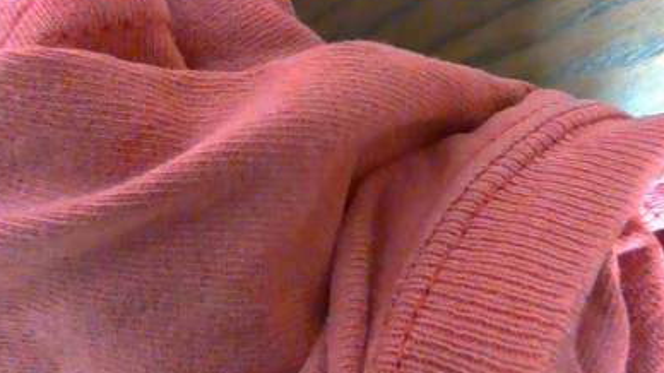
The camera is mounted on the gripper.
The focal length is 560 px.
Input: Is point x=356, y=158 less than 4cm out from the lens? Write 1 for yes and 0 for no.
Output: 0
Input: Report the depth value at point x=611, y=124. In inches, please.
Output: 2.8in
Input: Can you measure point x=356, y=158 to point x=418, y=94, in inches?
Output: 0.5in
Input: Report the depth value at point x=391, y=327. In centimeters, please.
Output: 6.3cm
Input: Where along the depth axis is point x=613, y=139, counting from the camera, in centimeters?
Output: 6.7cm
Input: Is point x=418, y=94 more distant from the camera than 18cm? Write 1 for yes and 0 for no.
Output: 0
